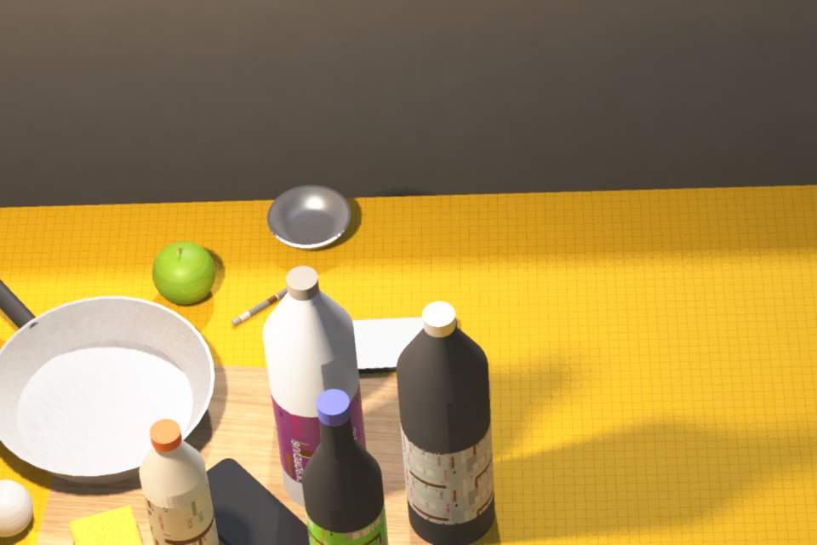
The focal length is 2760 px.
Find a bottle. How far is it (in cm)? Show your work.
Position in the image: (342, 482)
Edges: (303, 472), (378, 465)
Size in pixels = √((378 - 303)² + (472 - 465)²) = 75 px
Physical size ≈ 7.1 cm
Depth = focal length · physical size / size in pixels = 2760 · 7.1 / 75 = 261.3 cm
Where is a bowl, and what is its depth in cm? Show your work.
Position in the image: (309, 217)
Edges: (267, 217), (350, 217)
Size in pixels = 350 - 267 = 83 px
Physical size ≈ 9.1 cm
Depth = focal length · physical size / size in pixels = 2760 · 9.1 / 83 = 302.6 cm
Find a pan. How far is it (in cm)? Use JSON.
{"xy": [98, 383], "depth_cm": 292.8}
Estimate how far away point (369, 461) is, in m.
2.584
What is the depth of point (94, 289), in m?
3.021
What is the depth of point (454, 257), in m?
3.025
